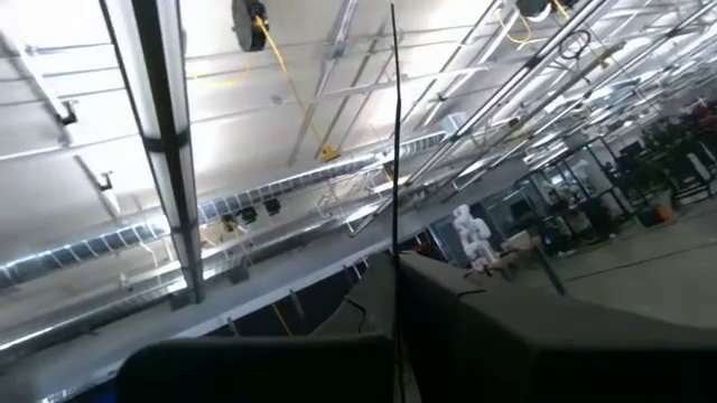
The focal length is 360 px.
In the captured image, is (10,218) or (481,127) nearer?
(10,218)

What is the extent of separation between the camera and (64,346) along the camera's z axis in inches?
162.37

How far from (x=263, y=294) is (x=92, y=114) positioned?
294.4 cm

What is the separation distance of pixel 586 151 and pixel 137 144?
5.36 meters

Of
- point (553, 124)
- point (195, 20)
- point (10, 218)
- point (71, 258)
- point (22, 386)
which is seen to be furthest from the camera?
point (553, 124)

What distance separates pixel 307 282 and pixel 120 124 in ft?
9.64

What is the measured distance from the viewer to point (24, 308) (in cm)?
363.4

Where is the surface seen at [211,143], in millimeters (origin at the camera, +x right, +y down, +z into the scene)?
(-1336, -541, 3246)

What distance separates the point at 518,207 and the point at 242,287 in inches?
156.49

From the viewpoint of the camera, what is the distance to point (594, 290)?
3.80 metres

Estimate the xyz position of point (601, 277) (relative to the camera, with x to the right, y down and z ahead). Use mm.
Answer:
(2681, 813, 3993)

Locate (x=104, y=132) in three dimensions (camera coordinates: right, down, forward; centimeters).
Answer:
(-184.0, -51.5, 258.9)

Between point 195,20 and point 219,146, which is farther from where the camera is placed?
point 219,146

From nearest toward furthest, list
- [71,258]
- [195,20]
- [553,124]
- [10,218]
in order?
[195,20]
[10,218]
[71,258]
[553,124]

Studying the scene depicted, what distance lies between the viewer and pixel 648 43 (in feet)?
14.76

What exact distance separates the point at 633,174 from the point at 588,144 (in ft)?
2.16

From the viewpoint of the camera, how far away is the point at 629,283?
3.58 metres

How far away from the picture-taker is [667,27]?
4.39m

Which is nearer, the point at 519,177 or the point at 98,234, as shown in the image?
the point at 98,234

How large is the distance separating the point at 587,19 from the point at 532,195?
7.984ft

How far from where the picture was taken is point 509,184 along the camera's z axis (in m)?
5.30

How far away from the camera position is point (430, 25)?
3.28 m

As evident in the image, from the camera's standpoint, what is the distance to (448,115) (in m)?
5.00
